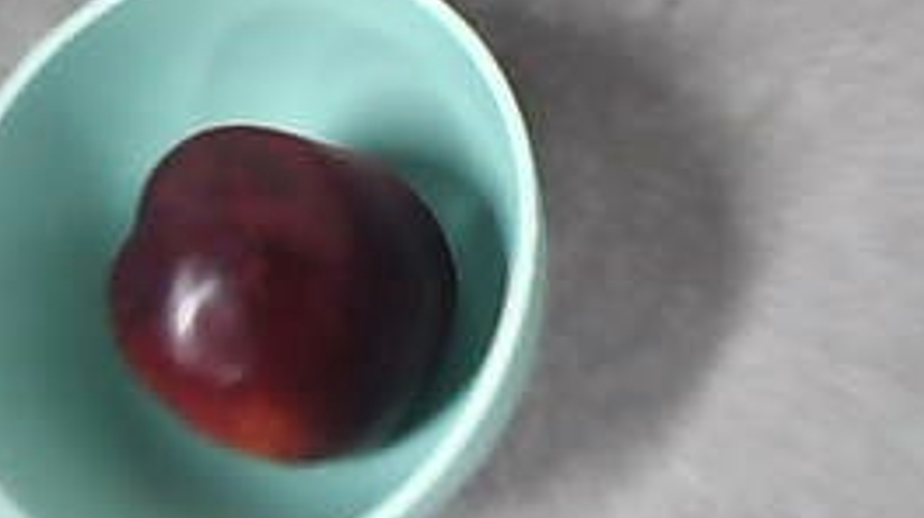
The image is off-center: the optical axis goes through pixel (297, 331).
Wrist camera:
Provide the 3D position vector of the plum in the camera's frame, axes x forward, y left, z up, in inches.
[10.4, 0.1, 0.3]
